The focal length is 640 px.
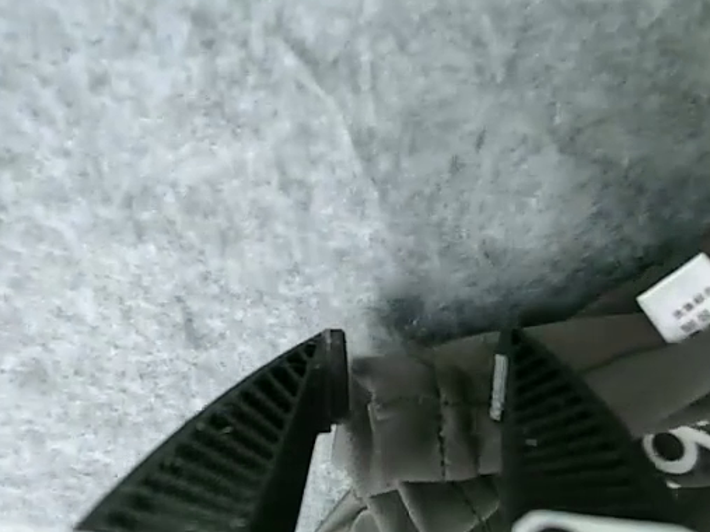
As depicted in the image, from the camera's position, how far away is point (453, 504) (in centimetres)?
14.6

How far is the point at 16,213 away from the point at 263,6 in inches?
3.08

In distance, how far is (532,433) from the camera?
96 mm

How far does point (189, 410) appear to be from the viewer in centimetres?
18.7

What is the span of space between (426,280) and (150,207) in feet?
0.219

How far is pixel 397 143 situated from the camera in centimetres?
13.3

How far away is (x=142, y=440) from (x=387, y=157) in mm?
120

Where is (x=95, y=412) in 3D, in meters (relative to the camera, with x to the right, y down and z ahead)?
(-0.075, 0.043, 0.190)

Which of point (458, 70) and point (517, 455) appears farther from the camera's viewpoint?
point (458, 70)

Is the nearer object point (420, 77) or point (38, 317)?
point (420, 77)

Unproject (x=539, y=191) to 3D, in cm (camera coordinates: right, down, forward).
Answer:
(4.1, -1.6, 13.8)

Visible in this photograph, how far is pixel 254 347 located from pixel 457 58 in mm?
92

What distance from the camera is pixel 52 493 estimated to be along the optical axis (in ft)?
0.701

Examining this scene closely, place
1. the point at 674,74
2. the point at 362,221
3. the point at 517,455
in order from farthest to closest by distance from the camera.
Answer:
the point at 362,221 > the point at 674,74 > the point at 517,455

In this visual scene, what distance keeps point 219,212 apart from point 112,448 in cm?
9.7

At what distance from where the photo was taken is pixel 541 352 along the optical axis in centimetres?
11.4

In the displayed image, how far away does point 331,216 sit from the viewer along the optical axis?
145 millimetres

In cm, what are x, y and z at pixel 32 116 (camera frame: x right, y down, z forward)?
(-6.8, -3.1, 13.5)

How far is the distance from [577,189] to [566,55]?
0.031 metres

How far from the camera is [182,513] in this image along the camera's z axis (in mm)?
84

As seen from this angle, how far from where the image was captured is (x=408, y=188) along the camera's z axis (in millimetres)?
140

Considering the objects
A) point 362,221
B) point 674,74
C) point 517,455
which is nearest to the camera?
point 517,455

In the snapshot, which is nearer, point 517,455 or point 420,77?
point 517,455
